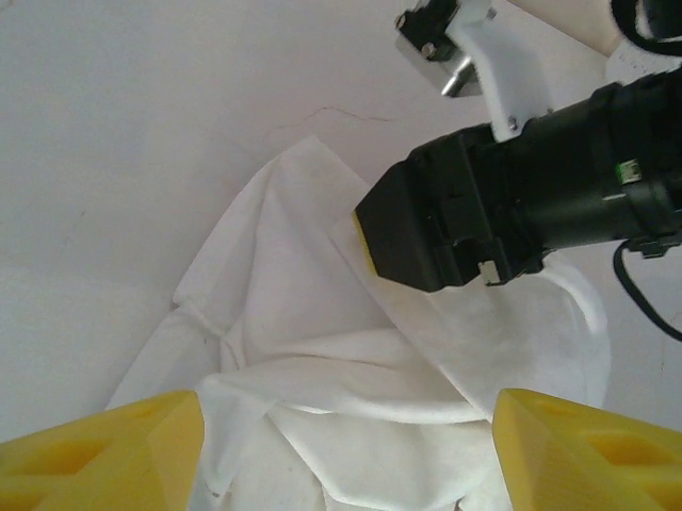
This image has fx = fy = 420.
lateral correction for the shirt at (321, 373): left
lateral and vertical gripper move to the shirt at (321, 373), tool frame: left by 1.2 cm; down by 7.2 cm
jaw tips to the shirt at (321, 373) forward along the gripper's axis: 9.4 cm
